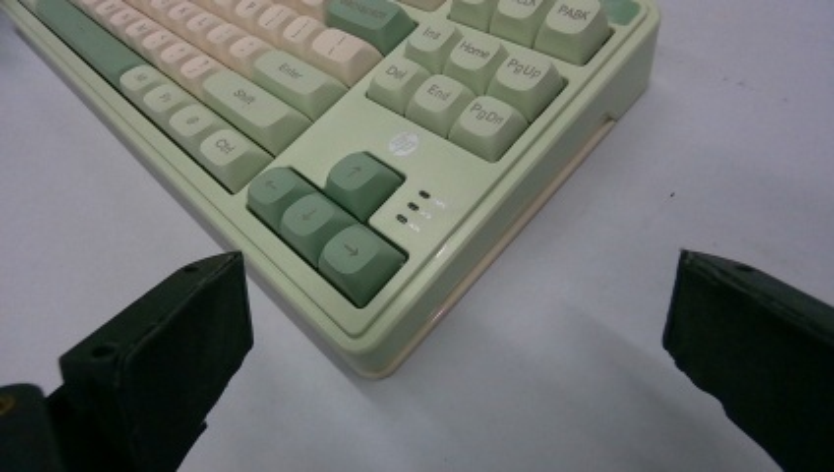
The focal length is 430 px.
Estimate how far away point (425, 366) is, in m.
0.124
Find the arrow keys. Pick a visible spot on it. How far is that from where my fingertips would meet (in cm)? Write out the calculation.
Where the fingertips would meet: at (450, 260), depth ~ 11.2 cm
Arrow keys: at (329, 211), depth ~ 12.3 cm
Ahead = object depth - fingertip depth = 12.3 - 11.2 = 1.1 cm
Right of the fingertips ~ -3.4 cm
Down from the fingertips ~ -1.4 cm
Total distance = sqrt(ahead**2 + right**2 + down**2) = sqrt(1.1**2 + (-3.4)**2 + (-1.4)**2) = 3.8 cm
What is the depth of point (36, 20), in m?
0.237
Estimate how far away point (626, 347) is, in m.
0.118
